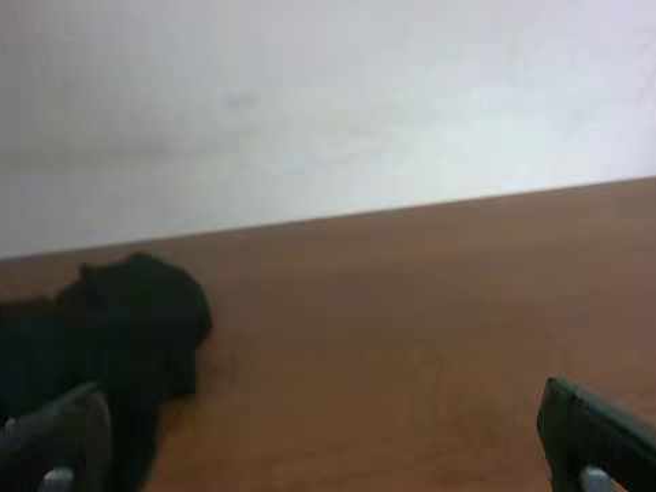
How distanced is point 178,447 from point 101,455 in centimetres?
24.6

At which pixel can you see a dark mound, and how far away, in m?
(96, 343), 0.312 m

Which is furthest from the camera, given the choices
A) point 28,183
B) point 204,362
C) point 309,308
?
point 28,183

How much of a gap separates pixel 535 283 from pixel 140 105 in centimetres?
50.3

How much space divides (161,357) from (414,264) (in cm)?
29.0

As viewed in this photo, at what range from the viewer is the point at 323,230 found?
0.601m

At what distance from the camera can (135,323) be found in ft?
1.169

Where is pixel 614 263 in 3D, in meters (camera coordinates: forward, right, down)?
(0.463, 0.301, 0.018)

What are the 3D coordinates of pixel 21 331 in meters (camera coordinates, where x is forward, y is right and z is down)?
(0.296, -0.207, 0.058)

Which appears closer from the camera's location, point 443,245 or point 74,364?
point 74,364

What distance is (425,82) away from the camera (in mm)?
566

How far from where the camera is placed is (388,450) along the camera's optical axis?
0.959ft

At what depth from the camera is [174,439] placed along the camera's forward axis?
316mm

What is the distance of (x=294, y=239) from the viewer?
1.915 feet

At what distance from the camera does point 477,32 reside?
542 mm

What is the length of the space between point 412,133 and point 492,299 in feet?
0.878

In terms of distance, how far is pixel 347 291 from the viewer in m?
0.463

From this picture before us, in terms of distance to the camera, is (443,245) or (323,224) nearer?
(443,245)
